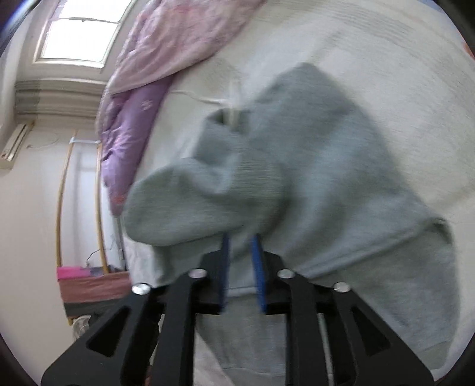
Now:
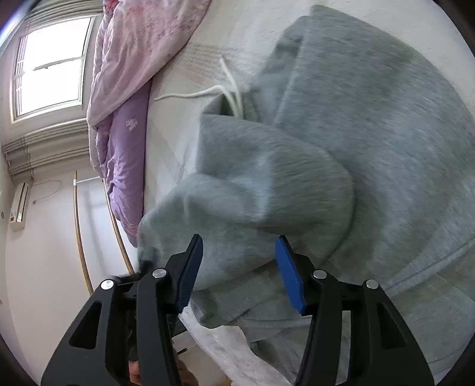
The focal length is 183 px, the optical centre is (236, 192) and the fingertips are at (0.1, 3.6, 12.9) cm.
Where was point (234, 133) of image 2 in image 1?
[221, 136]
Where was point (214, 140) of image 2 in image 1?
[208, 138]
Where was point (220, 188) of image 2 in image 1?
[202, 169]
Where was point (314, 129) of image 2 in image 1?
[271, 147]
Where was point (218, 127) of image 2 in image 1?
[213, 130]
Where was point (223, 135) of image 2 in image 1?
[214, 136]
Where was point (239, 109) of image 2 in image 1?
[234, 121]
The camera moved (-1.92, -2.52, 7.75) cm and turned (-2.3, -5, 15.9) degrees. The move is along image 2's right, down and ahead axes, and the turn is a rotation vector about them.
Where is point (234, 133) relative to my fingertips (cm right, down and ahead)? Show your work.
Same point in image 1: (221, 136)
Lens distortion: too large to triangulate
Estimated depth ≈ 14.0 cm
Right of the camera ≈ -0.1 cm
Down from the camera ≈ -4.7 cm
From the fingertips = (right, down, depth) - fingertips = (-0.1, -4.7, 14.0) - (0.1, 3.6, 12.9) = (-0.2, -8.3, 1.1) cm
Between the fingers? no
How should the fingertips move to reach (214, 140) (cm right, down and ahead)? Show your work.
Same point in image 1: (208, 138)
Lens distortion: small
With the camera's turn undone = (208, 138) rotated by (2.3, 5, -15.9) degrees = (209, 138)
Shift in x = 209 - 214 = -5 px, too small to triangulate
Estimated depth ≈ 15.1 cm
Right of the camera ≈ -1.8 cm
Down from the camera ≈ -4.5 cm
From the fingertips = (right, down, depth) - fingertips = (-1.8, -4.5, 15.1) - (0.1, 3.6, 12.9) = (-1.9, -8.1, 2.2) cm
Between the fingers? no
